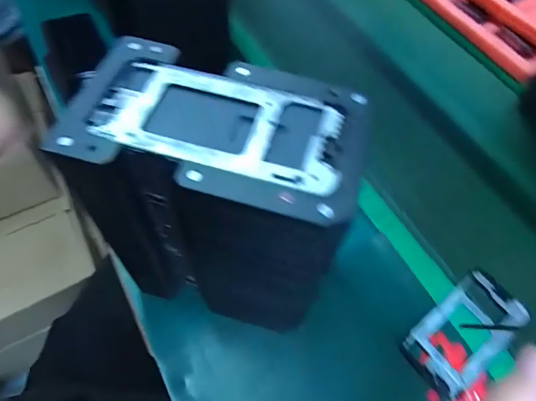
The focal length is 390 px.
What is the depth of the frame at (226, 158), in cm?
24.9
